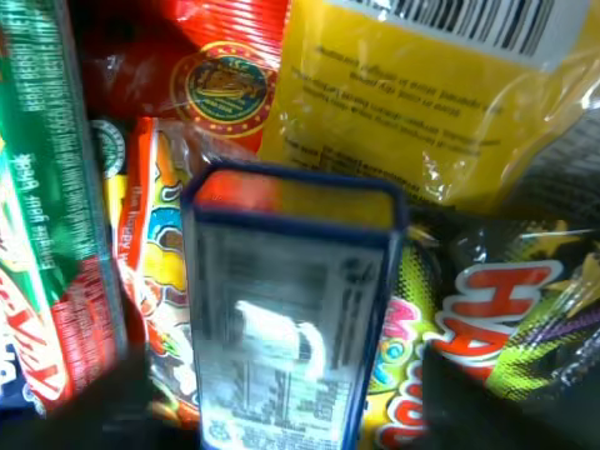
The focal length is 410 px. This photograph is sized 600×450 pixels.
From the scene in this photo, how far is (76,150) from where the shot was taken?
80 mm

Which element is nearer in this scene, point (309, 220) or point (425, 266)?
point (309, 220)

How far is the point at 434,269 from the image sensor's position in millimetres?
89

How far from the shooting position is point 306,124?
0.081m

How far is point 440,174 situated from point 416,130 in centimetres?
1.0

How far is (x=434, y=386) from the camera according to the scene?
85 mm

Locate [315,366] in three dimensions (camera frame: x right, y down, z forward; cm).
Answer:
(0.3, 2.7, 7.7)

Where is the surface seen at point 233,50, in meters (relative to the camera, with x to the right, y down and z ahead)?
(-0.016, -0.042, 0.097)

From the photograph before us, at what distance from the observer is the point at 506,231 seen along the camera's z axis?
8.5 centimetres

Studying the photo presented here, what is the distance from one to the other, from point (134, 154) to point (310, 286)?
0.175ft

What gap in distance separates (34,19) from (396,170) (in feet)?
0.237

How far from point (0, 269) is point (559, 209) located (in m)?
0.119

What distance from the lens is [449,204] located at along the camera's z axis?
83mm

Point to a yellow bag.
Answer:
[483, 86]

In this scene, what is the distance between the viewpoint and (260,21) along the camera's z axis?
91 mm

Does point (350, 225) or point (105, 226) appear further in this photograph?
point (105, 226)

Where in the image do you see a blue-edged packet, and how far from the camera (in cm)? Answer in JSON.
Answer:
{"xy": [283, 311], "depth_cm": 7.2}

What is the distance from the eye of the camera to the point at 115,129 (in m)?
0.093
